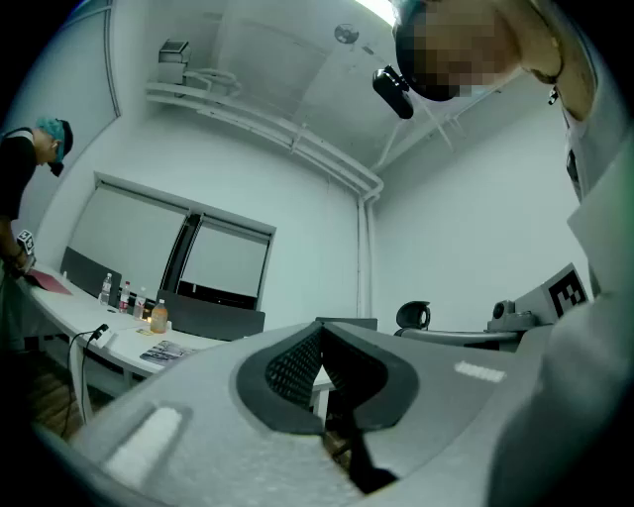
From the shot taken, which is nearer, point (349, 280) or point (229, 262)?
point (229, 262)

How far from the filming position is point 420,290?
1360 mm

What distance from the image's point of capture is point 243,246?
1337 mm

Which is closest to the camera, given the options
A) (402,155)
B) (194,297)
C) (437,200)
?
(194,297)

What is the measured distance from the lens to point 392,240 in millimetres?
1818

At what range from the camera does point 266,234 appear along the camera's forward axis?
1.471 meters

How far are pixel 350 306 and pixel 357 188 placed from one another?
1.638 m

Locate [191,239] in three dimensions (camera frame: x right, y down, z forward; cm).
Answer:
(-114.5, -9.9, 110.5)

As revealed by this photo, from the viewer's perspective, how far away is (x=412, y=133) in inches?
67.39

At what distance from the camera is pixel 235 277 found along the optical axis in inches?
48.14

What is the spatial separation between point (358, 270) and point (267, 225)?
1.160 m

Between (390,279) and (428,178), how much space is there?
4.644ft

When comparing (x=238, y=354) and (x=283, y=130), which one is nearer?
(x=238, y=354)

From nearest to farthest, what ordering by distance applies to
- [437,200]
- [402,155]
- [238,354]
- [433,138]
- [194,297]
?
1. [238,354]
2. [194,297]
3. [437,200]
4. [433,138]
5. [402,155]

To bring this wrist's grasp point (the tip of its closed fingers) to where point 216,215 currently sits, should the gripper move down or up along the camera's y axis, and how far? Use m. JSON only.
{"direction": "up", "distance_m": 0.377}

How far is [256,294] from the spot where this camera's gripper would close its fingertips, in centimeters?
135.5

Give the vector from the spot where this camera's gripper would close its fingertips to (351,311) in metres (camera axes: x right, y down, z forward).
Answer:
(0.349, 0.629, 1.462)

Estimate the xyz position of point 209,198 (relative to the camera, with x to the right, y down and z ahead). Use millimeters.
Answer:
(-957, -453, 1099)

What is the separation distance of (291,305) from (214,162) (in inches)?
62.38

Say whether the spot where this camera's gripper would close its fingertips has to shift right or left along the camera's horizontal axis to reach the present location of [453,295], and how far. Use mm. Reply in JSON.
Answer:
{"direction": "right", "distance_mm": 1234}

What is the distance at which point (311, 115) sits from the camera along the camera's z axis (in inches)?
68.60

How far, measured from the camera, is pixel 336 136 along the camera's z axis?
6.639ft

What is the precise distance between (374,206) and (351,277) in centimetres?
127.3

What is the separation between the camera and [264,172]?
4.833 ft

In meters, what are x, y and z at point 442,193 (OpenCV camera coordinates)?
(1.448, -0.667, 1.403)

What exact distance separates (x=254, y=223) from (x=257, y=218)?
0.202 feet

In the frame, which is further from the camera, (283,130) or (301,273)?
(283,130)
